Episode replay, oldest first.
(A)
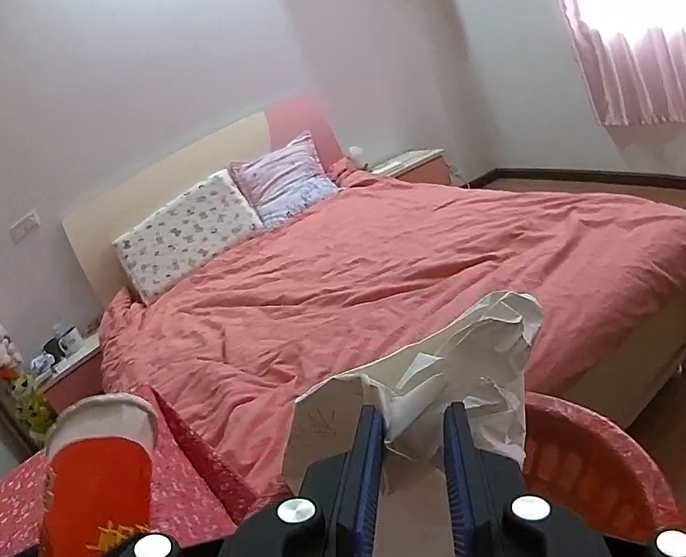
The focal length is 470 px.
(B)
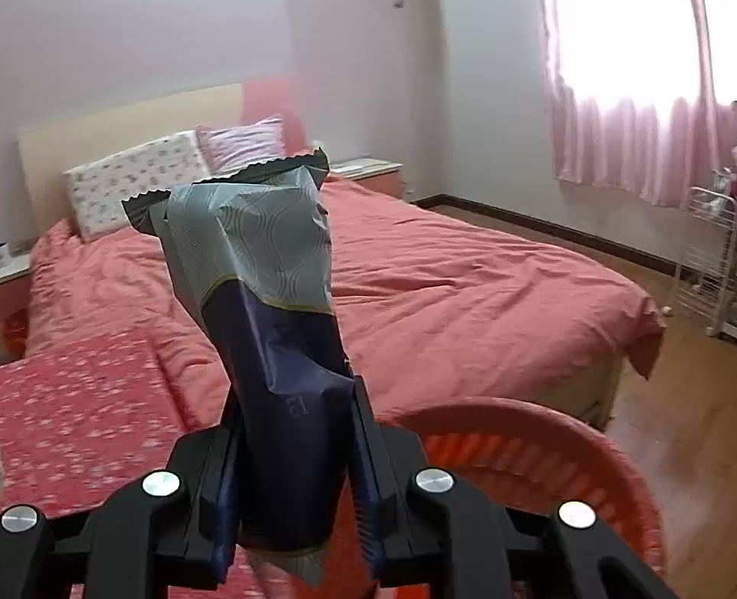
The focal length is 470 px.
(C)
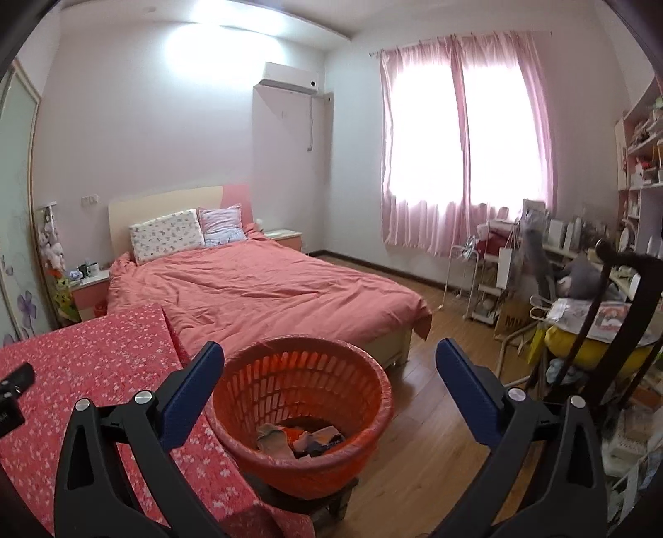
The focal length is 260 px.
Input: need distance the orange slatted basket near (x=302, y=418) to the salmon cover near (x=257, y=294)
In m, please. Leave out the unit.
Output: 0.82
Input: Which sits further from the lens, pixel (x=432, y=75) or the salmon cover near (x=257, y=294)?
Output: pixel (x=432, y=75)
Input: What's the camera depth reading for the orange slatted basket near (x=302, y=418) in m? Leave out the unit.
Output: 0.50
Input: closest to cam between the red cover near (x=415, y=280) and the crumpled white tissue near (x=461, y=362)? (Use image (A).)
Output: crumpled white tissue
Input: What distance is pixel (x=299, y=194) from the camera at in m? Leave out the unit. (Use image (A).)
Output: 2.25
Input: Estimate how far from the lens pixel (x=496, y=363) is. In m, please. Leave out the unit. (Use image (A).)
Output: 0.13
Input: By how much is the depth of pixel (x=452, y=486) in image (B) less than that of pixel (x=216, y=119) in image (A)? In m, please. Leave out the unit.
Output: 2.24
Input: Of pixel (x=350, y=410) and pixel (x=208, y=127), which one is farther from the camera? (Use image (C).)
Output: pixel (x=208, y=127)
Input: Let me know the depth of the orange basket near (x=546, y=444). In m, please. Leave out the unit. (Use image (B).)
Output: 0.37
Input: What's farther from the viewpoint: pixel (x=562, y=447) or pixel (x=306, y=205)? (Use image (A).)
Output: pixel (x=306, y=205)
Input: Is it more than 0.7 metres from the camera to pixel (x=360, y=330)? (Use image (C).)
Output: Yes
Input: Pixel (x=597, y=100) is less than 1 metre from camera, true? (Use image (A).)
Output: No
